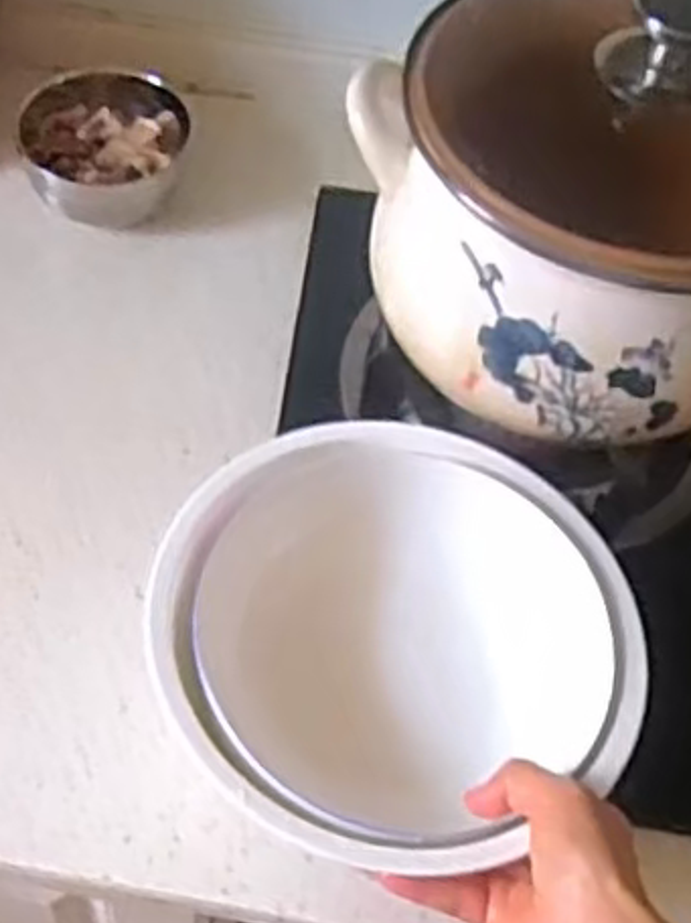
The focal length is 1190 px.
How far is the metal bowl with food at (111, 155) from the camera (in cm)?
81.8
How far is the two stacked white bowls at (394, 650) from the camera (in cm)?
57.2
